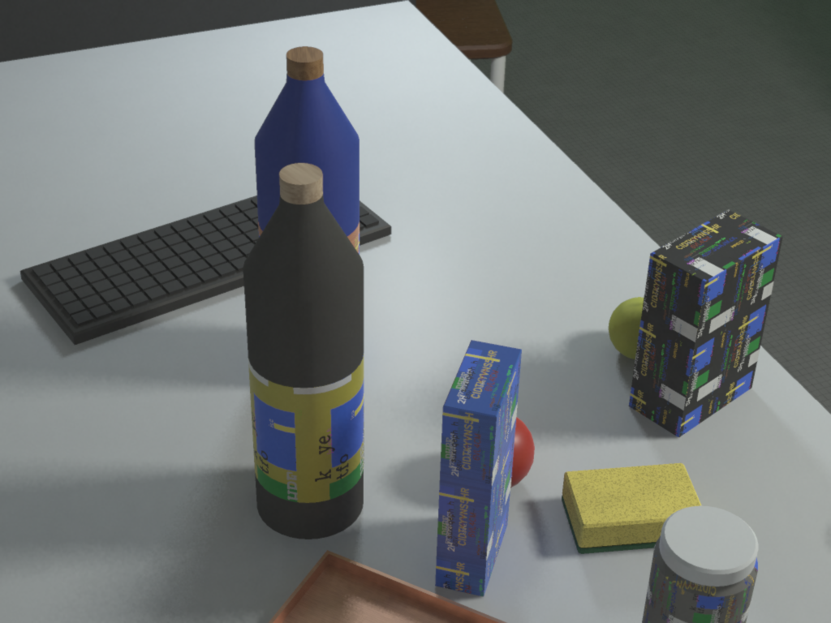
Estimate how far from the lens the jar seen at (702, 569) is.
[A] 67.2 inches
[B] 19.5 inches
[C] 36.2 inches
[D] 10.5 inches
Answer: C
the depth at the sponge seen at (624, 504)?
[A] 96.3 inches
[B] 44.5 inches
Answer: B
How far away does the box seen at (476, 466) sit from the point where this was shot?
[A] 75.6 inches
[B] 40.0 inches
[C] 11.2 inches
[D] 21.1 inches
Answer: B
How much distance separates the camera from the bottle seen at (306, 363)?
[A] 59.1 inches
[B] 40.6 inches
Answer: B
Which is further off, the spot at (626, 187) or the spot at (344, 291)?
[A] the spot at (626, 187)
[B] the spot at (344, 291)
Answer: A
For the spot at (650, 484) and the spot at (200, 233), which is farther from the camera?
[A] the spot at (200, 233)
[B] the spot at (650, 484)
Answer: A
